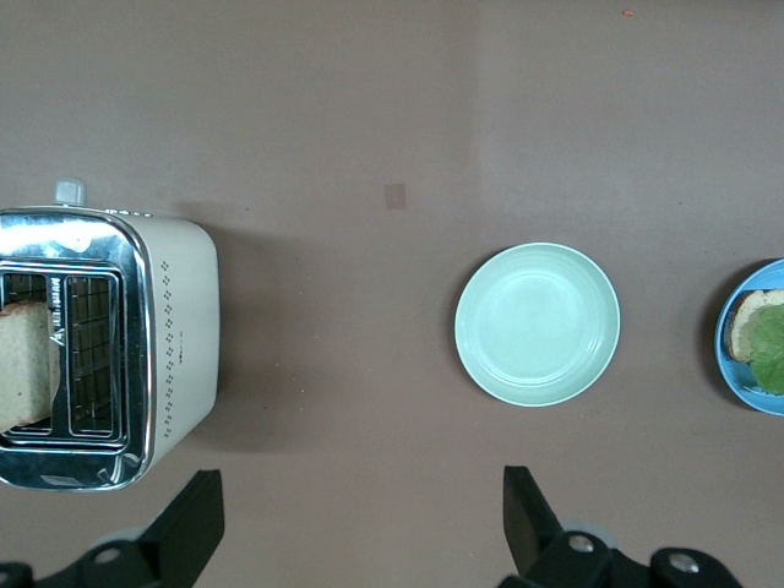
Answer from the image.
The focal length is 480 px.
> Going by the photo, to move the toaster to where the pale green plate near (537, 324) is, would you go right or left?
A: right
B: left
A
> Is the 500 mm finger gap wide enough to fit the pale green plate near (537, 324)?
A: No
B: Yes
B
